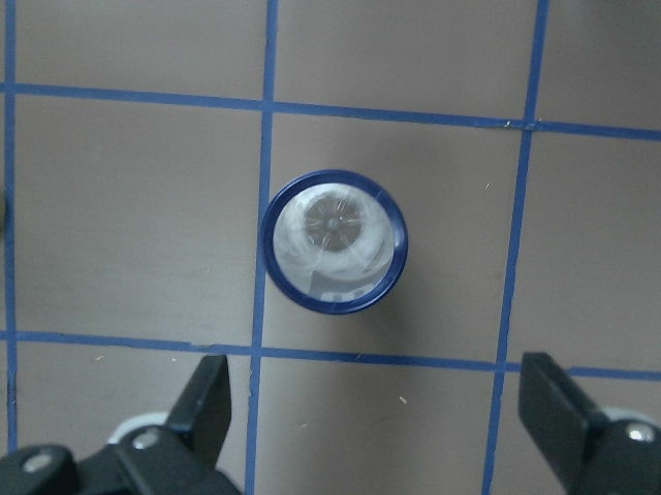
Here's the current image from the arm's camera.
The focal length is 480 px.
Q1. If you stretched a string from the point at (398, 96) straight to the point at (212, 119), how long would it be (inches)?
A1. roughly 6.9 inches

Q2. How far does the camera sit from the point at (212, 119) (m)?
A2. I'd estimate 0.449 metres.

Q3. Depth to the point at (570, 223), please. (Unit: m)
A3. I'd estimate 0.462 metres.

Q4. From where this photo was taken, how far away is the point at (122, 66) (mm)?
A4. Maybe 444 millimetres.

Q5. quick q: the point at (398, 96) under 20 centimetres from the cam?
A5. No

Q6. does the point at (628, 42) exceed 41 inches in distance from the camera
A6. No

